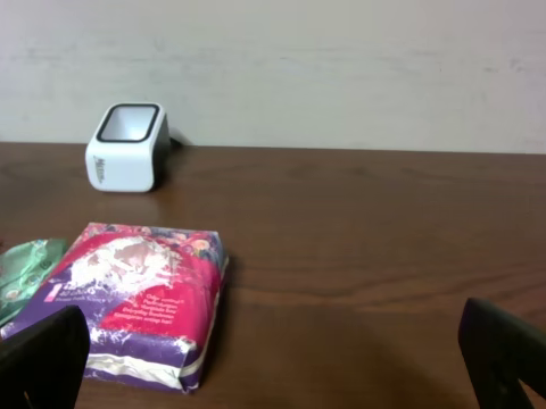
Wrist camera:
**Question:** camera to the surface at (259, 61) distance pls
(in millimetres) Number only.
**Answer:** 541

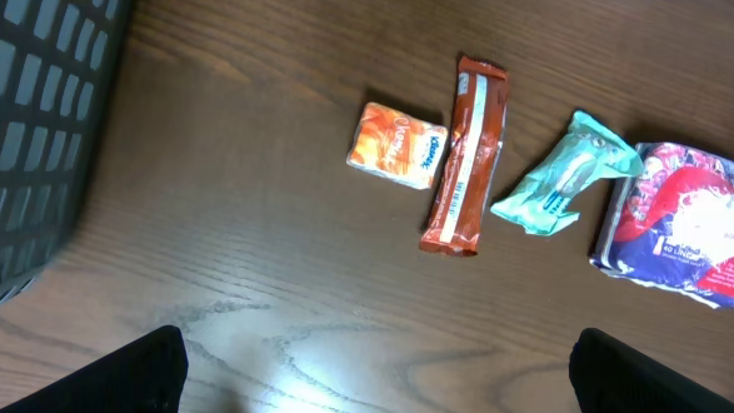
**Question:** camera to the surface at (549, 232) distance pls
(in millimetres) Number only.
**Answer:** 350

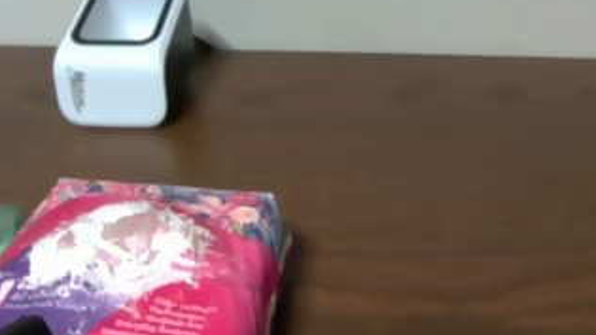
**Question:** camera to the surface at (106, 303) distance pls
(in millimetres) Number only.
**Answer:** 257

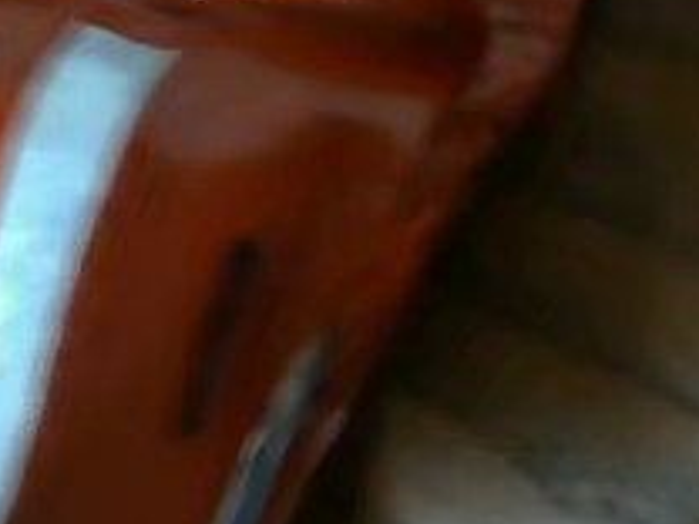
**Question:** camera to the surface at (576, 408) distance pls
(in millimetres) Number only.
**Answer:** 91

